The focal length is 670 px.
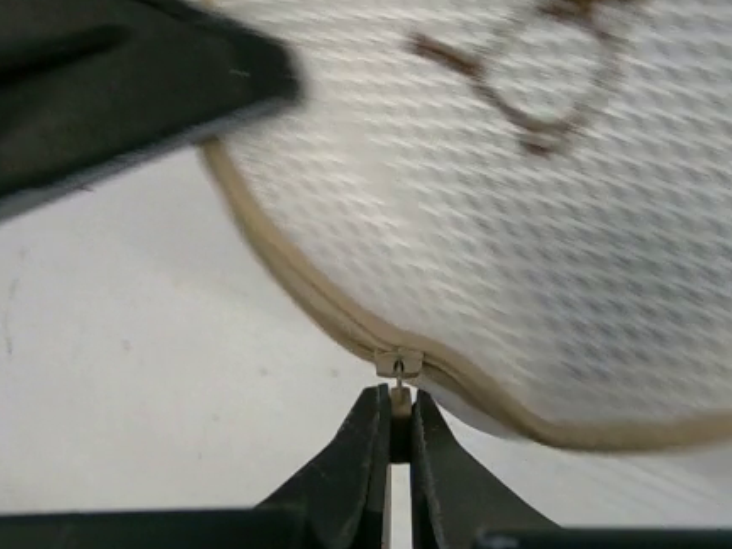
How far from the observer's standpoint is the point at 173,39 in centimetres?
13.4

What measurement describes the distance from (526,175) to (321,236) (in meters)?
0.04

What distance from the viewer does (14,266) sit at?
1.241 feet

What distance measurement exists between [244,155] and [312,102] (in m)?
0.02

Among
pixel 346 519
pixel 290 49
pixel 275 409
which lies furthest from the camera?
pixel 275 409

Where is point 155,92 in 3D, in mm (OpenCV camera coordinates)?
(-41, -35, 134)

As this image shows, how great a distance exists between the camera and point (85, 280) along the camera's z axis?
0.35 metres

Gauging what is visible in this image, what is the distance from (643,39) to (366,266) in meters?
0.06

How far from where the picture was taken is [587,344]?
124 mm

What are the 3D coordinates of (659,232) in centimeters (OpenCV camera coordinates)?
(5.3, -0.8, 11.8)

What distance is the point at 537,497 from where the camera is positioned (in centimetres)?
22.5

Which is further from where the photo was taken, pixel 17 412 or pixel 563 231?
pixel 17 412

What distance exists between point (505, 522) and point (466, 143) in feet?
0.24

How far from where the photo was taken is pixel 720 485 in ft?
0.64

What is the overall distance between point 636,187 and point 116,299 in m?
0.28

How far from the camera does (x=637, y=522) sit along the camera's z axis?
208 mm

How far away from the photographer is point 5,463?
1.274 ft

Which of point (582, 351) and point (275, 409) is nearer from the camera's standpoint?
point (582, 351)

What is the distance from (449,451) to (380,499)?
0.064 feet

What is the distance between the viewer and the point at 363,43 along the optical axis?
130mm

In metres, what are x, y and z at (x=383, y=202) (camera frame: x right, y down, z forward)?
(0.004, -0.014, 0.132)

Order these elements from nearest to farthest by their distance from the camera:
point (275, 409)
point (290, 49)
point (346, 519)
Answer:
point (346, 519) → point (290, 49) → point (275, 409)
